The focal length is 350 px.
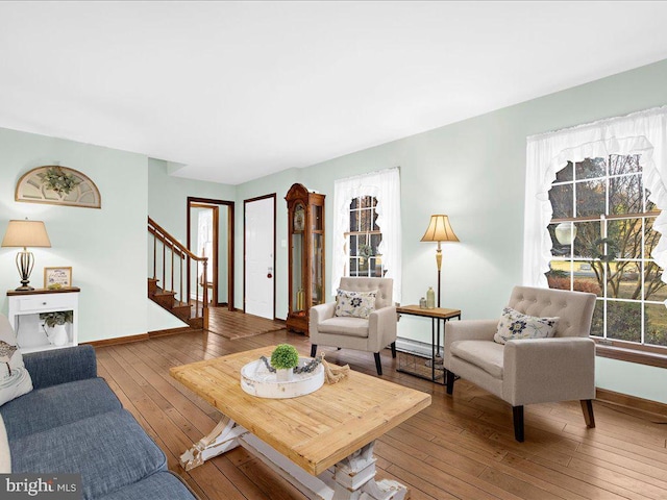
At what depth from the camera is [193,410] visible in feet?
8.61

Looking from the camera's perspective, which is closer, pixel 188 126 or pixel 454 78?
pixel 454 78

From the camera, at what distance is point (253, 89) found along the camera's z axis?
9.80ft

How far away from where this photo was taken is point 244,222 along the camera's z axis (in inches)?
268

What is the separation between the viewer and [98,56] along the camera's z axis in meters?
2.48

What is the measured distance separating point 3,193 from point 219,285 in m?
4.10

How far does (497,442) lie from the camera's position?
220cm

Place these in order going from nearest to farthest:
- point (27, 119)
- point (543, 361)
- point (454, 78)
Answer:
point (543, 361) < point (454, 78) < point (27, 119)

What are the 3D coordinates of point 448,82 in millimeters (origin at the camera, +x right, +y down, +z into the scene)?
(935, -1358, 2877)

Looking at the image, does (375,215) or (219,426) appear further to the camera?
(375,215)

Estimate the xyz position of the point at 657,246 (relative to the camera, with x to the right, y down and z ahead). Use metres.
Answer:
(2.35, -0.03, 2.57)

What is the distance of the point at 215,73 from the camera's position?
2.72 m

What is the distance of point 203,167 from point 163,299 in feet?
6.93

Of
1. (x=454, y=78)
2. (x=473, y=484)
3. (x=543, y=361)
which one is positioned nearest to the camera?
(x=473, y=484)

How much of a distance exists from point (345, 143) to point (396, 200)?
0.98 m

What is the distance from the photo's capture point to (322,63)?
2.59 m

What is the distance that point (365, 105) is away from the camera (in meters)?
3.33

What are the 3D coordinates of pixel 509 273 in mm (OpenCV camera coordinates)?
(1669, 223, 3369)

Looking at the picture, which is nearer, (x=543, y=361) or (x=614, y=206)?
(x=543, y=361)

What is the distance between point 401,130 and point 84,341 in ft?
15.0

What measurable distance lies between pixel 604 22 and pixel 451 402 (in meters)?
2.76

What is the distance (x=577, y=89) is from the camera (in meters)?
2.96

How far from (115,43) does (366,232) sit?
327cm
